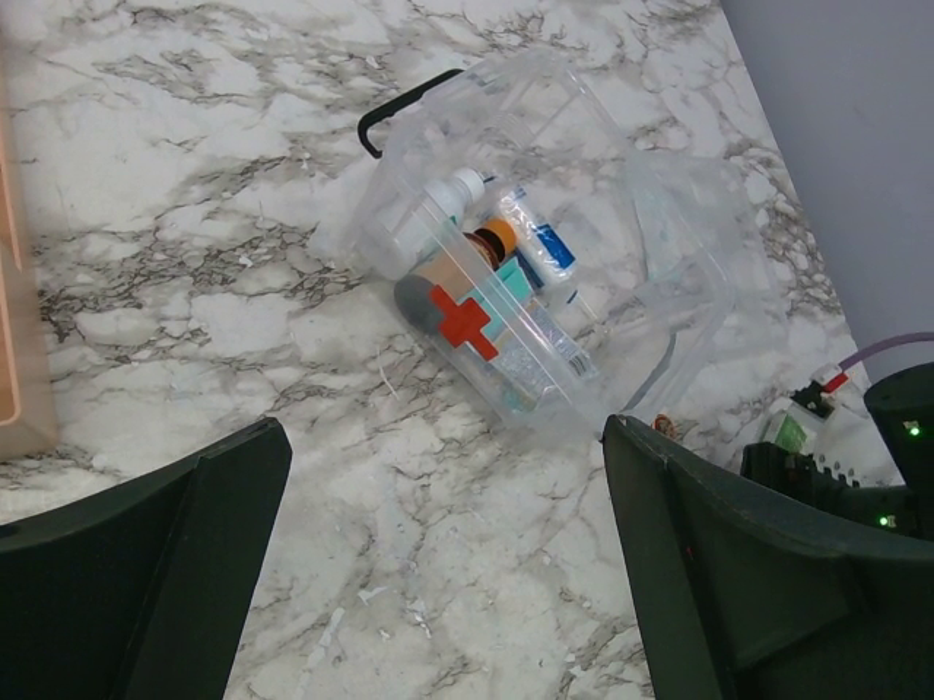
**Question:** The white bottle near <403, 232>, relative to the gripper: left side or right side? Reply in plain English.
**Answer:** With respect to the fingers, the white bottle near <403, 232> is located on the left.

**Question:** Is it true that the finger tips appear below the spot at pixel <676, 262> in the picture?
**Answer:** Yes.

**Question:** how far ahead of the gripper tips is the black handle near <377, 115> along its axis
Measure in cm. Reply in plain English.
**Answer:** The approach depth from the fingertips to the black handle near <377, 115> is about 25.1 cm.

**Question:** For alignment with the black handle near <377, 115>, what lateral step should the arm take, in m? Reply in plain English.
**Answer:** Seen from the wrist camera, the black handle near <377, 115> is offset from the fingertips by 0.048 m left.

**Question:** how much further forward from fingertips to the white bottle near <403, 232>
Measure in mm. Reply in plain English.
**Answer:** The forward offset of the white bottle near <403, 232> from the gripper's fingertips along the approach axis is 184 mm.

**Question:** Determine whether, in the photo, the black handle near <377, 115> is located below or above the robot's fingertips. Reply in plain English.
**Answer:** The black handle near <377, 115> appears above the robot's fingertips in the photo.

